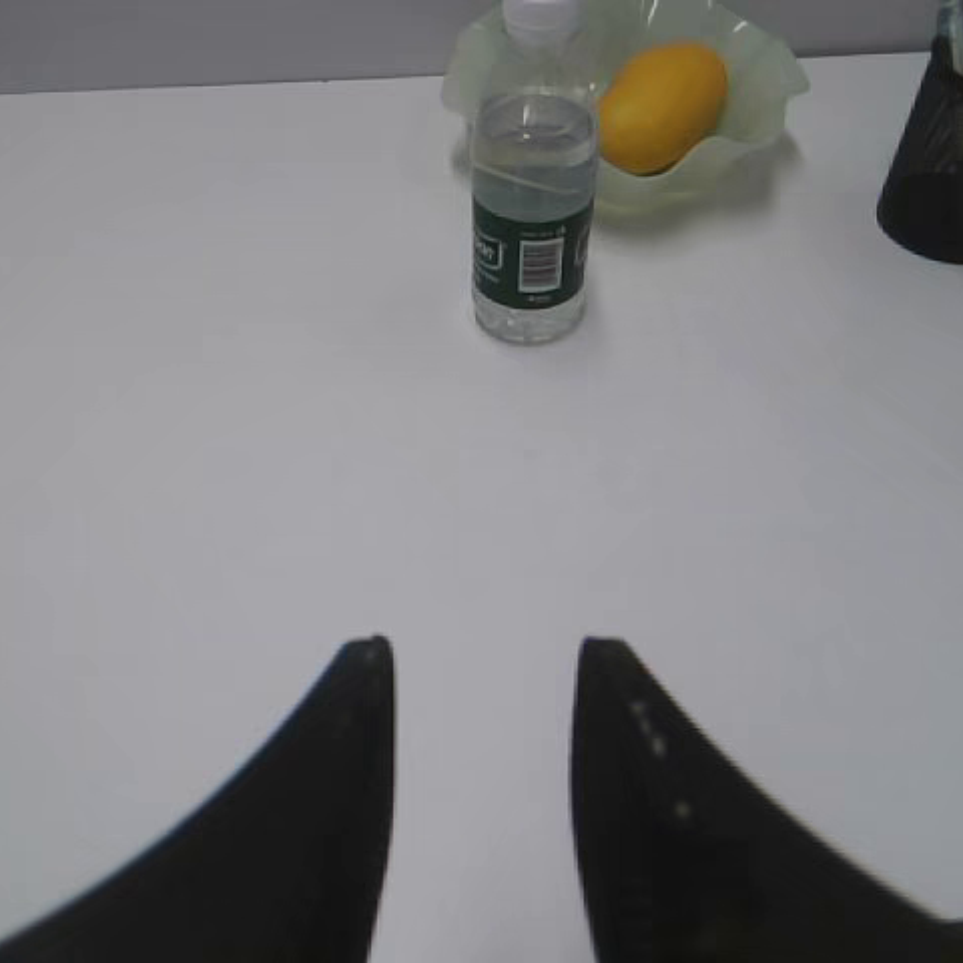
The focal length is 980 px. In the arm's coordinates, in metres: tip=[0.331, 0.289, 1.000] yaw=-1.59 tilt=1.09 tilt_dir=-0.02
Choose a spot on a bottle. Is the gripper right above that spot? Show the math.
Bottle: at (534, 211)
Spot straight below the gripper: below the picture
Gap right in the picture ≈ 0.029 m
Gap up in the picture ≈ 0.312 m
Picture right, in the arm's axes = (cos(yaw), sin(yaw)) = (cos(-1.59), sin(-1.59)) = (-0.019, -1.000)
Picture up, in the arm's axes = (-sin(yaw), cos(yaw)) = (1.000, -0.019)
Move = gap right × picture right + gap up × picture up = 0.029 × (-0.019, -1.000) + 0.312 × (1.000, -0.019) = (0.311, -0.035) m
Goal = tip + move = (0.331, 0.289) + (0.311, -0.035) = (0.642, 0.254) m
Distance to move = √(0.311² + (-0.035)²) = 0.313 m
Lined up (within 0.02 m)? 0.313 ≥ 0.02, so no
